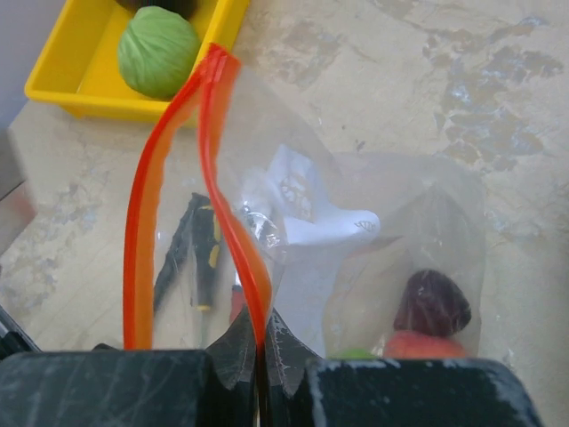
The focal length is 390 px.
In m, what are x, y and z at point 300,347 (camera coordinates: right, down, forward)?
(0.004, 0.034, 0.099)

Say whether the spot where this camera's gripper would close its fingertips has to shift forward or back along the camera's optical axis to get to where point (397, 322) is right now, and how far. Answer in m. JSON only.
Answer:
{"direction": "forward", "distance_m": 0.161}

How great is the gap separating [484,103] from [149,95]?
1.162 ft

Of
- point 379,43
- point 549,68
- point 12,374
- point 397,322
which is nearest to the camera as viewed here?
point 12,374

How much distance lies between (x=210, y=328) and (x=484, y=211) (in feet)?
0.898

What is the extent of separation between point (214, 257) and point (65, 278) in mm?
196

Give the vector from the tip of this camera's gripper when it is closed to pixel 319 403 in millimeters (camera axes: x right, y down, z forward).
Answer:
(13, -22, -114)

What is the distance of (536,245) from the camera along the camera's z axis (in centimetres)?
32.7

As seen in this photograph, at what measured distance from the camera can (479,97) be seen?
0.381 m

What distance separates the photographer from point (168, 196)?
425 millimetres

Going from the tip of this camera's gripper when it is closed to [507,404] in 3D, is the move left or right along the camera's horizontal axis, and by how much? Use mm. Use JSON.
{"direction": "right", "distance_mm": 28}

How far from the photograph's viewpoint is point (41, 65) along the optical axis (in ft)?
1.548

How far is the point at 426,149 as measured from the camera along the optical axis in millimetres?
378

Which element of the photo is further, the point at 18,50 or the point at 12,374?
the point at 18,50

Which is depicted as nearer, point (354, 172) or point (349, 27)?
point (354, 172)

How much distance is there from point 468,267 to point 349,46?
26.9cm

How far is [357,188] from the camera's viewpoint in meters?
0.374

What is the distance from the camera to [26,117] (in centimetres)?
54.4

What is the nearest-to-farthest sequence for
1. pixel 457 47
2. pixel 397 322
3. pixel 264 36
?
pixel 397 322, pixel 457 47, pixel 264 36

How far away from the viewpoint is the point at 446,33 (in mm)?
412

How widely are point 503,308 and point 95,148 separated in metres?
0.483

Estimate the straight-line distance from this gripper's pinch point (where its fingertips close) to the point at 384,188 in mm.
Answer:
252

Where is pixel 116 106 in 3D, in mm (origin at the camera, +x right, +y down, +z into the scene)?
(-186, -118, 417)

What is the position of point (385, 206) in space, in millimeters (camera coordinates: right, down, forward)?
(92, -6, 357)

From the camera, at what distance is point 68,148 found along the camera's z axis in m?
0.500

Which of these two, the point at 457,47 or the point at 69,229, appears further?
the point at 69,229

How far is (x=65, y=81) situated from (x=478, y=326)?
56.0 centimetres
